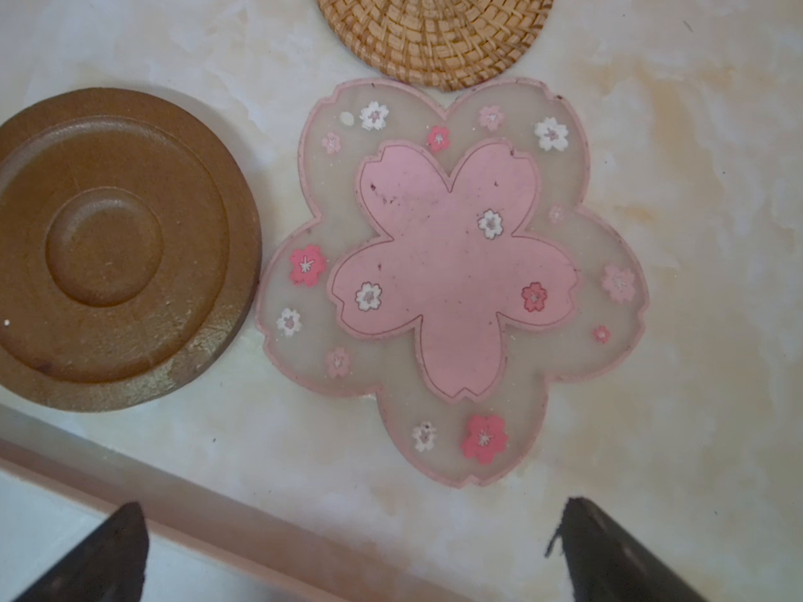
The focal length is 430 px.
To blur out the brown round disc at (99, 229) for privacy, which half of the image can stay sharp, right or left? right
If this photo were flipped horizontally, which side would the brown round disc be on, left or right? right
